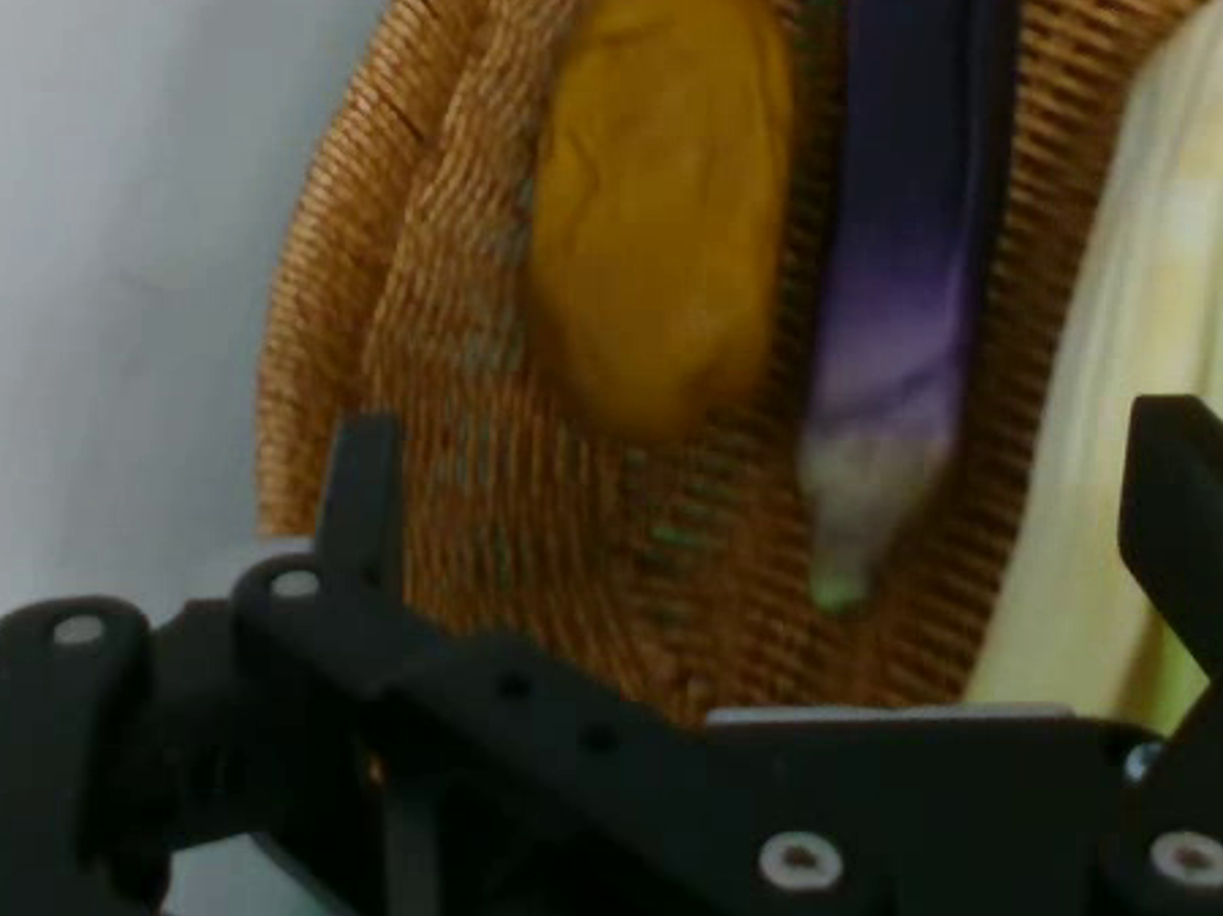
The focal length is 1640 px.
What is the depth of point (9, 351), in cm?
35.7
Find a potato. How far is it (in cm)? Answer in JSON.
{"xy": [659, 197], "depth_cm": 30.5}
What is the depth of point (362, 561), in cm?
14.3
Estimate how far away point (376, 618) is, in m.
0.130
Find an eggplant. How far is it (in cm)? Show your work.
Position in the image: (925, 23)
Endpoints: (847, 111), (1010, 119)
Span in the image = sqrt((1010 - 847)^2 + (119 - 111)^2) = 163 px
Physical span: about 3.1 cm
Depth = focal length * physical span / span in the image = 1640 * 3.1 / 163 = 31.2 cm
